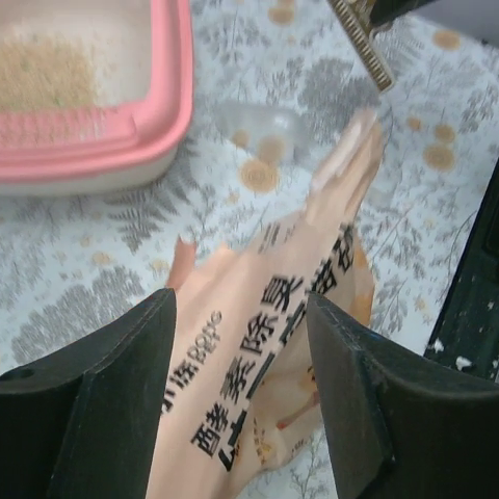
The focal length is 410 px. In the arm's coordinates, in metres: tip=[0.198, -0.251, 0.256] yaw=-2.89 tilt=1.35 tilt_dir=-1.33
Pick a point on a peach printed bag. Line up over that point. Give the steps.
Peach printed bag: pixel (242, 399)
Where the gripper would land: (232, 353)
Offset right in the picture ~ 0.005 m
Offset up in the picture ~ -0.025 m
Picture right, in the arm's axes = (cos(yaw), sin(yaw)) = (cos(-2.89), sin(-2.89)) = (-0.969, -0.249)
Picture up, in the arm's axes = (-sin(yaw), cos(yaw)) = (0.249, -0.969)
Move = offset right * picture right + offset up * picture up = 0.005 * (-0.969, -0.249) + (-0.025) * (0.249, -0.969) = (-0.011, 0.023) m
Target = tip + move = (0.198, -0.251) + (-0.011, 0.023) = (0.187, -0.228) m
Length of the move = sqrt((-0.011)**2 + 0.023**2) = 0.025 m
Lined up already (within 0.02 m)? 0.025 >= 0.02, so no
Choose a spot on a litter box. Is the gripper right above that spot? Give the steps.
Litter box: pixel (112, 145)
Where the gripper would land: (232, 353)
Offset right in the picture ~ -0.108 m
Offset up in the picture ~ 0.197 m
Picture right, in the arm's axes = (cos(yaw), sin(yaw)) = (cos(-2.89), sin(-2.89)) = (-0.969, -0.249)
Picture up, in the arm's axes = (-sin(yaw), cos(yaw)) = (0.249, -0.969)
Move = offset right * picture right + offset up * picture up = -0.108 * (-0.969, -0.249) + 0.197 * (0.249, -0.969) = (0.154, -0.164) m
Target = tip + move = (0.198, -0.251) + (0.154, -0.164) = (0.352, -0.415) m
Length of the move = sqrt(0.154**2 + (-0.164)**2) = 0.225 m
Lined up (within 0.02 m)? 0.225 >= 0.02, so no
